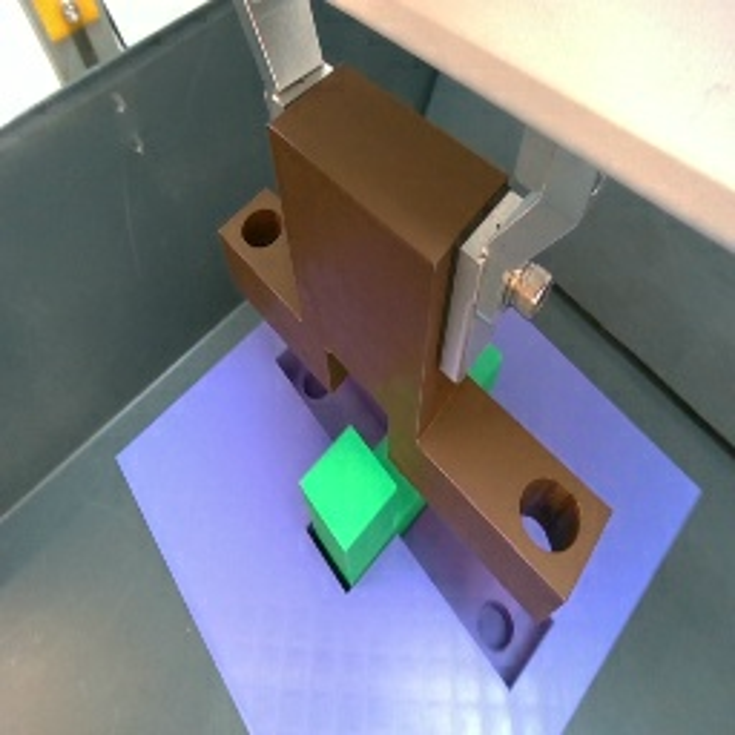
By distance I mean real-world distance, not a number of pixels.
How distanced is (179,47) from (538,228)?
25.3cm

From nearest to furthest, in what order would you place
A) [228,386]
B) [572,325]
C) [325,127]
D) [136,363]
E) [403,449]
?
[325,127] → [403,449] → [228,386] → [136,363] → [572,325]

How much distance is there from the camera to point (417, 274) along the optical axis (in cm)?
10.7

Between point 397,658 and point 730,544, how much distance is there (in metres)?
0.226

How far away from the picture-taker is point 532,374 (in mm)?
268

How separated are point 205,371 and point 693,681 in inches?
13.44

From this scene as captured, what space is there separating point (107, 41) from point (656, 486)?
380 millimetres

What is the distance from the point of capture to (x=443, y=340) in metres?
0.129

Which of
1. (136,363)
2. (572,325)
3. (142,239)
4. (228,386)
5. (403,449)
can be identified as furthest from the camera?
(572,325)

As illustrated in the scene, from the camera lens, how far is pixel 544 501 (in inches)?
6.62

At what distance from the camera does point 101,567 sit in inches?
11.09

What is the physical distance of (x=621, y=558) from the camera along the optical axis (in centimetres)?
22.5

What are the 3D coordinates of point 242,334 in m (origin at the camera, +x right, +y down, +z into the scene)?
(-0.091, -0.019, 0.349)

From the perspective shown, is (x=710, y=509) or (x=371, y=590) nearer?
(x=371, y=590)

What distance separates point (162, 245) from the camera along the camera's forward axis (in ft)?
0.999

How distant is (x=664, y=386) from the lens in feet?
1.055

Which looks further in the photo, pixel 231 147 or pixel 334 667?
pixel 231 147

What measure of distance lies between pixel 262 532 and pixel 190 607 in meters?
0.043

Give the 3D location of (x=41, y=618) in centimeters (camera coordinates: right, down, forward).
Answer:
(-19.4, 11.5, 27.0)

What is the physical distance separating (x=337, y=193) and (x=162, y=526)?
0.607 ft

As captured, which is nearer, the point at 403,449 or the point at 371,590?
the point at 403,449

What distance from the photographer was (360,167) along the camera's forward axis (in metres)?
0.115

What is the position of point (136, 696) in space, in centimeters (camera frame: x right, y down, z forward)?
(-12.7, 14.1, 25.3)
